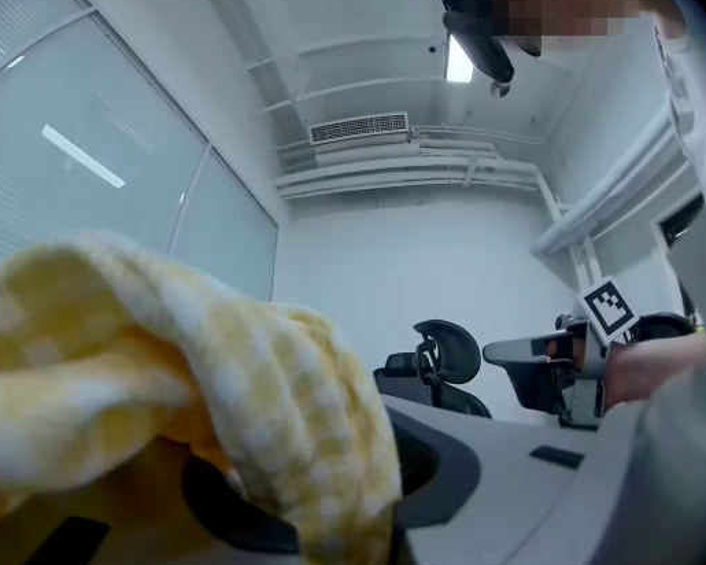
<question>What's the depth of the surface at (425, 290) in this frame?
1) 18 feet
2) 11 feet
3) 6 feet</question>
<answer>3</answer>
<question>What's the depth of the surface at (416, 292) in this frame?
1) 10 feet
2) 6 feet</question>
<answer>2</answer>
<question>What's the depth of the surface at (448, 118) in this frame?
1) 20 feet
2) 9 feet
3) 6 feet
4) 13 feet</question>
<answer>3</answer>
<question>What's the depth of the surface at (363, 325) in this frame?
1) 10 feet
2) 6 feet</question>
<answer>2</answer>
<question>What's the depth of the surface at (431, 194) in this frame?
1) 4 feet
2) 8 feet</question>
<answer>2</answer>
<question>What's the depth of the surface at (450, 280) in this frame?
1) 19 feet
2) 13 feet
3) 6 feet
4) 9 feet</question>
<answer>3</answer>
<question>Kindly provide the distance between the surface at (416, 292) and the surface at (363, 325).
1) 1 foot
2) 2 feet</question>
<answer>2</answer>
